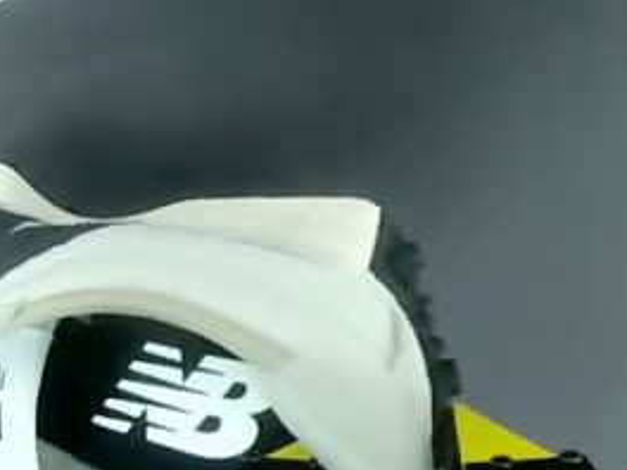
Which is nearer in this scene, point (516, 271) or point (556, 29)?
point (556, 29)

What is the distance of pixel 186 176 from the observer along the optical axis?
0.943 ft

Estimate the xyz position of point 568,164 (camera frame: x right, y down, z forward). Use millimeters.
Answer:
(138, -38, 247)

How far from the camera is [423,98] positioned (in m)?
0.253

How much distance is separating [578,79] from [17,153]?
1.184ft

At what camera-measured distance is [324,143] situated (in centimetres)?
26.9

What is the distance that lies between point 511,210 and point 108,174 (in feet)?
0.796

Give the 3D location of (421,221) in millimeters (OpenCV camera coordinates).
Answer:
(59, -7, 270)

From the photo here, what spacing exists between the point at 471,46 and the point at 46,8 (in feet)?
0.895

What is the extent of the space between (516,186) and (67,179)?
0.278 meters

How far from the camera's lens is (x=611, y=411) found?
28.0 cm

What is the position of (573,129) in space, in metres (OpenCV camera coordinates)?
(0.139, -0.058, 0.241)

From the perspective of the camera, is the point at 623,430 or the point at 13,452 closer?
the point at 13,452

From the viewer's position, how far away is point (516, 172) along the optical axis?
253 mm

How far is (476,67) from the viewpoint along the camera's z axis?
0.798 feet

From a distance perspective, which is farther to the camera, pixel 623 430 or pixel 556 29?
pixel 623 430

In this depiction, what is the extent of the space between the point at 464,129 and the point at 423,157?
2.7 centimetres

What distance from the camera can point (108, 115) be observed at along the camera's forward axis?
28.7cm

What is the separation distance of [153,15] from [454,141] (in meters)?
0.190

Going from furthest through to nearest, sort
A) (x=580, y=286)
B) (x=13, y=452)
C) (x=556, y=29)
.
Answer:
(x=580, y=286) → (x=556, y=29) → (x=13, y=452)

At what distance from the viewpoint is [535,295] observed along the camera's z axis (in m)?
0.269

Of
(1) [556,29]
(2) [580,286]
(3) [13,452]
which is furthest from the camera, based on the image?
(2) [580,286]

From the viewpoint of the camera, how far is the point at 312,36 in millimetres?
255
